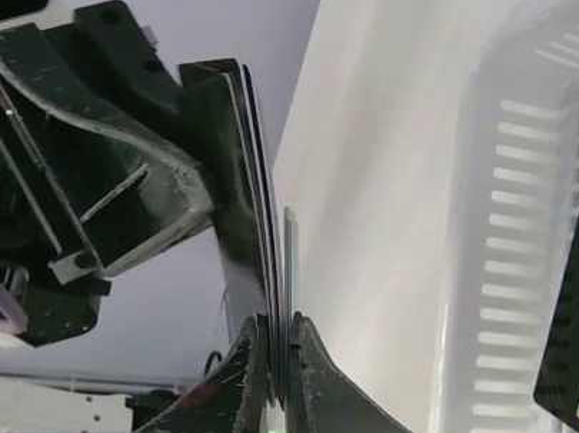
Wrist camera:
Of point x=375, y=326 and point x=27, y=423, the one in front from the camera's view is point x=375, y=326.
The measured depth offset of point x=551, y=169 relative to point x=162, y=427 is 15.4cm.
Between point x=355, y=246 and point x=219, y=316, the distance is 53.1cm.
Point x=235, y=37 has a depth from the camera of 69.1cm.
